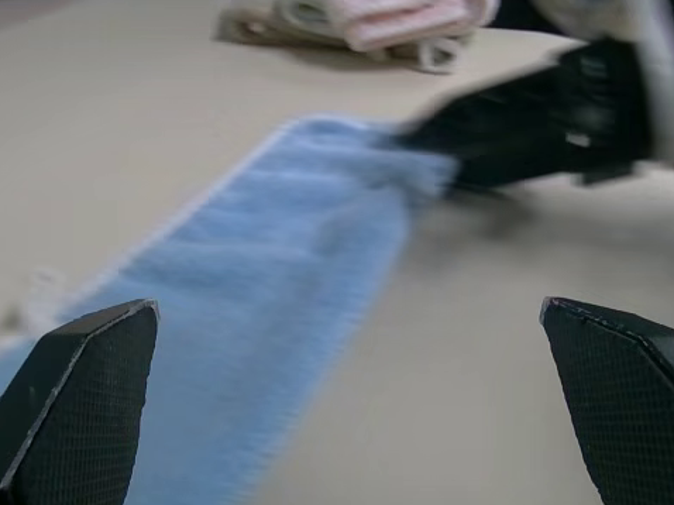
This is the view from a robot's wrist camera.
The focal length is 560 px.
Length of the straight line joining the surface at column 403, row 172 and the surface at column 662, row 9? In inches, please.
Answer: 5.2 inches
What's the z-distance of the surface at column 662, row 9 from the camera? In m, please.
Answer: 0.246 metres
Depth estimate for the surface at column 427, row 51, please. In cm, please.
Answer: 49.4 centimetres
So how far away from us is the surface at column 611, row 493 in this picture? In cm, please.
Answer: 8.2 centimetres
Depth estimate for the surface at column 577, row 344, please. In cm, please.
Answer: 9.3 centimetres
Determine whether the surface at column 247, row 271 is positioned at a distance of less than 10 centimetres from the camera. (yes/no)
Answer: No
